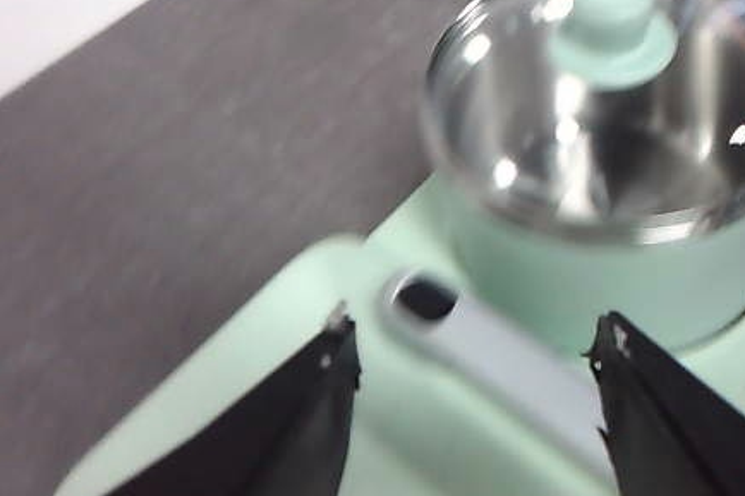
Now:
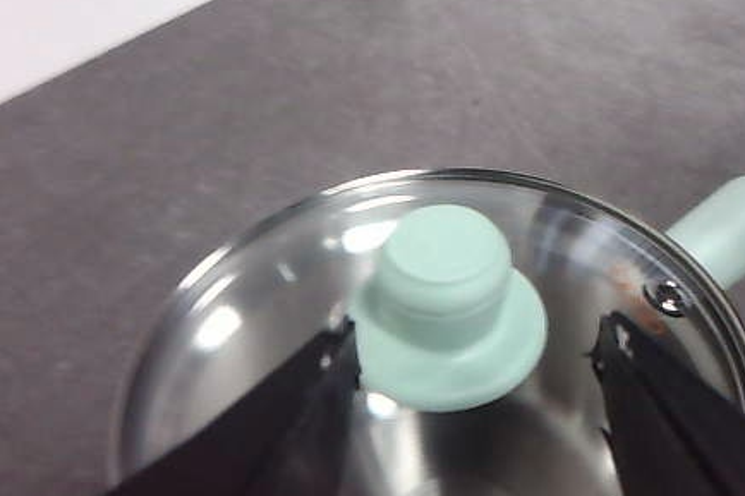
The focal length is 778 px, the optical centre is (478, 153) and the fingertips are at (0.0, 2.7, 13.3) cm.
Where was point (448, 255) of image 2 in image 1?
out of view
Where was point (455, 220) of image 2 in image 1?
out of view
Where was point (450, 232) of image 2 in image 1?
out of view
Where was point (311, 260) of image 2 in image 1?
[526, 19]
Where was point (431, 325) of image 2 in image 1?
[605, 38]
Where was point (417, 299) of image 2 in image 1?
[598, 22]
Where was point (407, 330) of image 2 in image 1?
[590, 43]
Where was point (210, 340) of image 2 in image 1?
[472, 57]
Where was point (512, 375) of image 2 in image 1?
[653, 67]
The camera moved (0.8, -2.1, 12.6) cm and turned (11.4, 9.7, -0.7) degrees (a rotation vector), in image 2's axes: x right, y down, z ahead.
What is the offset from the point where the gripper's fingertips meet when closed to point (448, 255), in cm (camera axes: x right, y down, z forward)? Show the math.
Same point in image 1: out of view, so can't triangulate
Depth by eye: about 17.7 cm
Right of the camera = (x - centre x) * depth / focal length = (448 - 478) * 17.7 / 778 = -0.7 cm
Down from the camera = (y - centre y) * depth / focal length = (255 - 153) * 17.7 / 778 = 2.3 cm
Offset = (right, down, depth) - fingertips = (-0.7, 2.3, 17.7) - (0.0, 2.7, 13.3) = (-0.7, -0.4, 4.4) cm
Would closing now pinch that exact spot? no
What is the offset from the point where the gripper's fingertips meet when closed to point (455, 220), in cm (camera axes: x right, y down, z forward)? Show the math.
Same point in image 1: out of view, so can't triangulate
Depth by eye: about 18.6 cm
Right of the camera = (x - centre x) * depth / focal length = (455 - 478) * 18.6 / 778 = -0.5 cm
Down from the camera = (y - centre y) * depth / focal length = (220 - 153) * 18.6 / 778 = 1.6 cm
Offset = (right, down, depth) - fingertips = (-0.5, 1.6, 18.6) - (0.0, 2.7, 13.3) = (-0.5, -1.1, 5.3) cm
Would closing now pinch that exact spot? no
